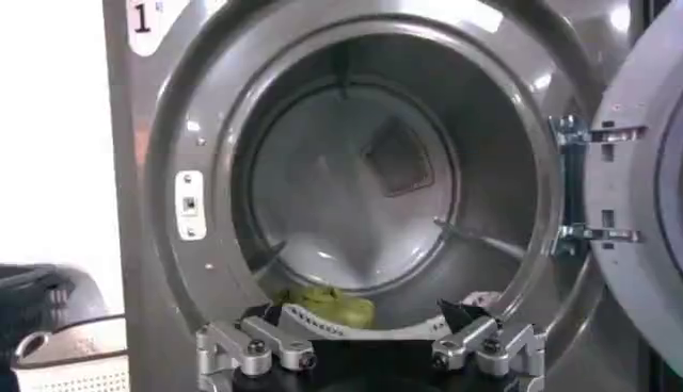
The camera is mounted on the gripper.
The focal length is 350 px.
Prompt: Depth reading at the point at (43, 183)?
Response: 3.8 inches

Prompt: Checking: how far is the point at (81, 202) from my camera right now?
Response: 3.8 inches

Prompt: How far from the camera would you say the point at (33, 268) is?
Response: 3.7 inches

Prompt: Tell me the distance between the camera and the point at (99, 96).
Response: 3.7 inches

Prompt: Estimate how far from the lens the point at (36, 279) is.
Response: 3.4 inches

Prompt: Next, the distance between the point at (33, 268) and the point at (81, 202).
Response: 0.8 inches

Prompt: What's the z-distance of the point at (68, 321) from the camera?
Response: 3.8 inches

